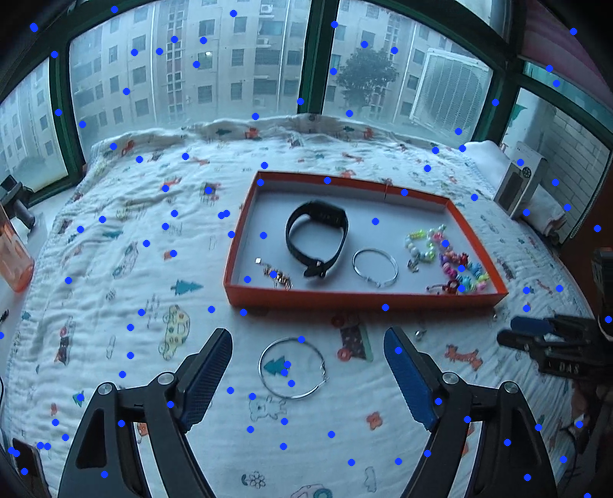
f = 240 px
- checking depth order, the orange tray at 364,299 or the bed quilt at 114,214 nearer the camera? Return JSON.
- {"value": "orange tray"}
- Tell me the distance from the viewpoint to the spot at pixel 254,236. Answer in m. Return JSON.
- {"value_m": 0.252}
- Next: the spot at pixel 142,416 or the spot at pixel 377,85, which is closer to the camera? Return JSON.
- {"value": "spot at pixel 142,416"}
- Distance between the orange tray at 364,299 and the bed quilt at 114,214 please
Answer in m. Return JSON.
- {"value_m": 0.349}
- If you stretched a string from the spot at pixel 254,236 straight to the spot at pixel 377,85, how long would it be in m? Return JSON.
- {"value_m": 0.509}
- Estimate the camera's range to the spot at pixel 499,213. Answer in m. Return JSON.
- {"value_m": 0.395}
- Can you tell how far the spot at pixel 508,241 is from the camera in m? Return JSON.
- {"value_m": 0.325}
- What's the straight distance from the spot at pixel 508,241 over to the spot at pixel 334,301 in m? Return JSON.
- {"value_m": 0.396}
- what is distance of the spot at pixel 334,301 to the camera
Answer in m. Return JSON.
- {"value_m": 0.188}
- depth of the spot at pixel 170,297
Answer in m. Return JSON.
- {"value_m": 0.191}
